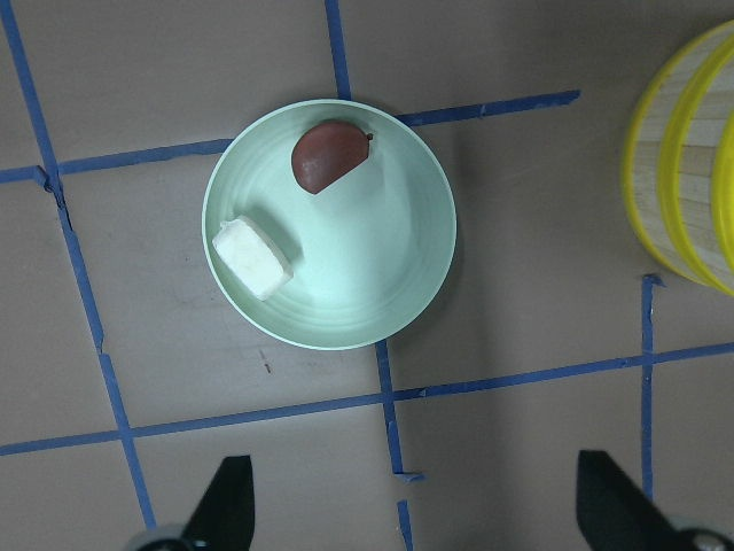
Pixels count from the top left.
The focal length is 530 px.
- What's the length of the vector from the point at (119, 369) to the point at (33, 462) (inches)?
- 5.0 inches
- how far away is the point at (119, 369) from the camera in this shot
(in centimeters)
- 46.9 centimeters
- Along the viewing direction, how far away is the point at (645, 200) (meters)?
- 0.418 meters
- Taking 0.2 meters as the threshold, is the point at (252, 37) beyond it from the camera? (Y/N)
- Y
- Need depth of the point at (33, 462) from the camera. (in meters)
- 0.488 meters
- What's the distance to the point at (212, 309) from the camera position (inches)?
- 18.1 inches
